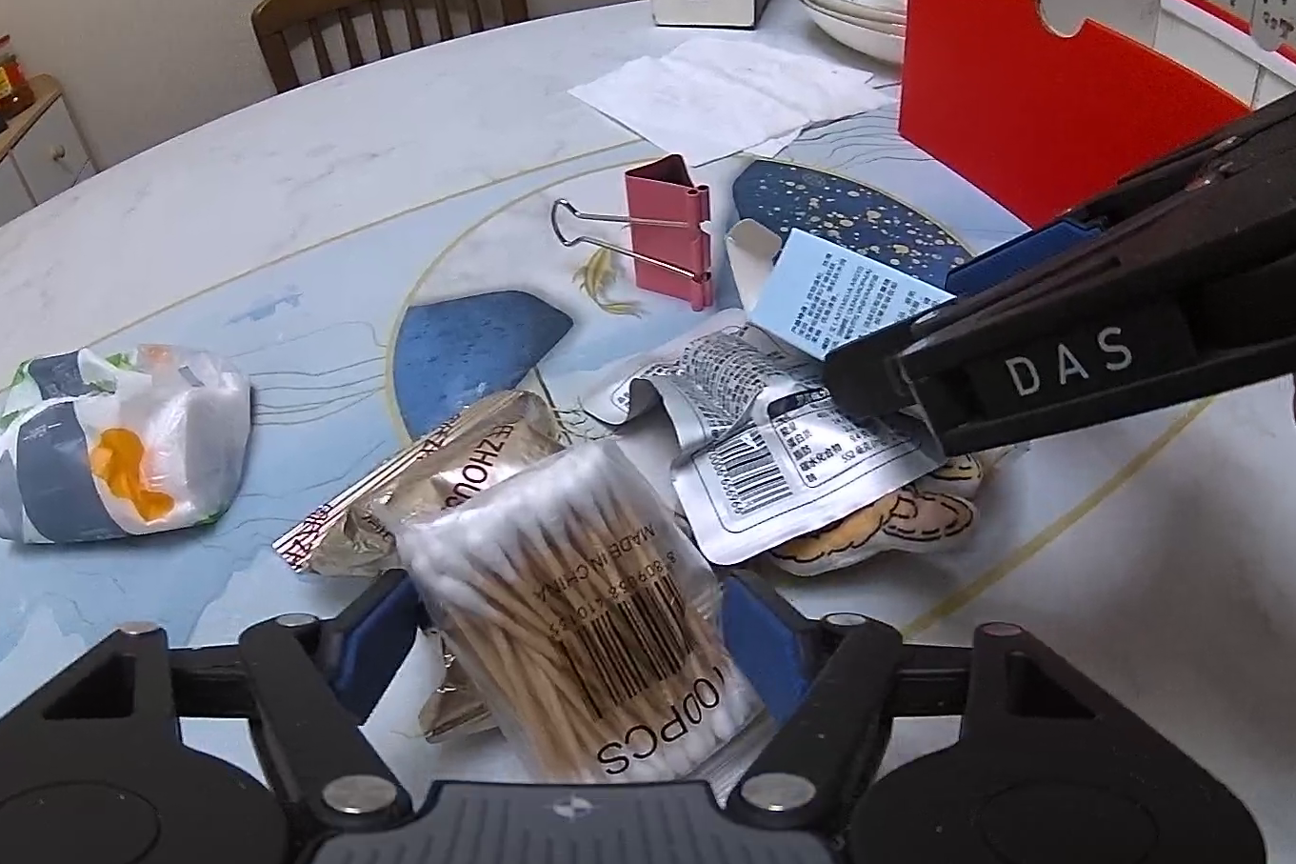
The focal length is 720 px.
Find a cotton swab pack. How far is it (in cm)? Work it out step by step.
Location: (565, 584)
Edge pixels: (480, 690), (699, 553)
Size in the image = √((699 - 480)² + (690 - 553)²) = 258 px
Physical size ≈ 5.2 cm
Depth = focal length · physical size / size in the image = 720 · 5.2 / 258 = 14.5 cm
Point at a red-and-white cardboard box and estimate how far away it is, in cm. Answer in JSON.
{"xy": [1046, 81], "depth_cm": 23.6}
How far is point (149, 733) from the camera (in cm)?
6.2
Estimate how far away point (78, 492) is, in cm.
20.2
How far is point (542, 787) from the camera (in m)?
0.061
